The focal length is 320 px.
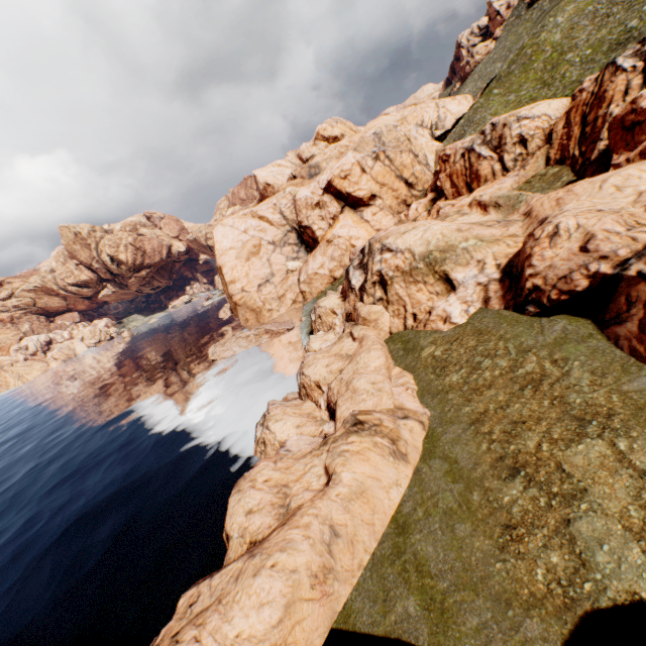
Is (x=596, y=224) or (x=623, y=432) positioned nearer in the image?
(x=623, y=432)

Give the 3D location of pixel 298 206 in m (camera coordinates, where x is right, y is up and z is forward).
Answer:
(-4.82, 22.71, 62.91)

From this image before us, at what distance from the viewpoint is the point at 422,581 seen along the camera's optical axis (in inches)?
417

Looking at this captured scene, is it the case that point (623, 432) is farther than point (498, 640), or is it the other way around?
point (623, 432)

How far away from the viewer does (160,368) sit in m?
56.1

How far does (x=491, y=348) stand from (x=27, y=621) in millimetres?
28862

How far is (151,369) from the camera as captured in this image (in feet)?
190

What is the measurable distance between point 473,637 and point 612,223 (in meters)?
16.9

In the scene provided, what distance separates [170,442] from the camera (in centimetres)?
2966

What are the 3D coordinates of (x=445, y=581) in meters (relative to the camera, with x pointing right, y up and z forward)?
(3.87, -8.16, 10.18)

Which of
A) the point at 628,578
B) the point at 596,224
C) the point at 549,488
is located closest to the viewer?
the point at 628,578

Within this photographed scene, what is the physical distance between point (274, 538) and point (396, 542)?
5.07 metres

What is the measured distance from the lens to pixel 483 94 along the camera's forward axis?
66.8 meters

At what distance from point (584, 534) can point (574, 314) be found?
1048cm

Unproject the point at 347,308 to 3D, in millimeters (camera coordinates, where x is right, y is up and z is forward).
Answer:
(2379, 1408, 31078)

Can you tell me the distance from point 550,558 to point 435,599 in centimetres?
360

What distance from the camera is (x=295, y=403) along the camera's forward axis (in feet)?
83.7

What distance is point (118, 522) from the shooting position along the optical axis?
2192 centimetres

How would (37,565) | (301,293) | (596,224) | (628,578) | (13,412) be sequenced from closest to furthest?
1. (628,578)
2. (596,224)
3. (37,565)
4. (301,293)
5. (13,412)

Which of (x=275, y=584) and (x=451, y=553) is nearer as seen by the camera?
(x=275, y=584)

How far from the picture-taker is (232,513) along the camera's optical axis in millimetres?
13445

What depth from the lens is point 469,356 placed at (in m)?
18.1

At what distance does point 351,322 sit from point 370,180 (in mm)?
39526
